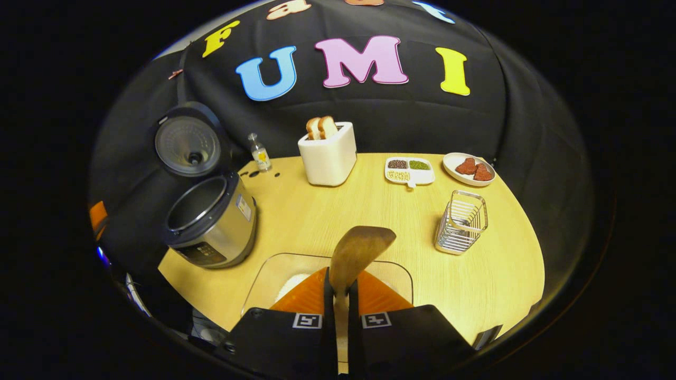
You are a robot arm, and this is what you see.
(1) Who is nearer to the camera, the spot at (300, 241) or the rice cooker near (211, 224)?
Solution: The rice cooker near (211, 224).
(2) Who's farther from the camera here, the wooden spoon near (358, 254) or the spot at (454, 136)?
Solution: The spot at (454, 136).
(3) The spot at (394, 130) is less than 100 centimetres from camera, true?
Solution: Yes.
